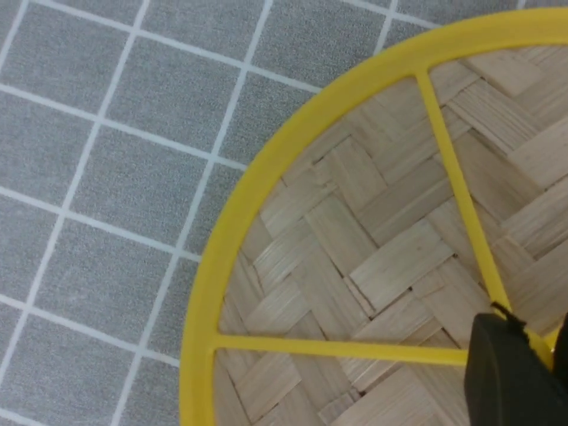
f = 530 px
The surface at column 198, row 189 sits twenty-three centimetres from the camera.
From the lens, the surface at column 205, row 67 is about twenty-three centimetres away.
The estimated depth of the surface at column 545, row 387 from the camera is nine centimetres.
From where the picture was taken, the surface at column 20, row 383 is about twenty-two centimetres away.
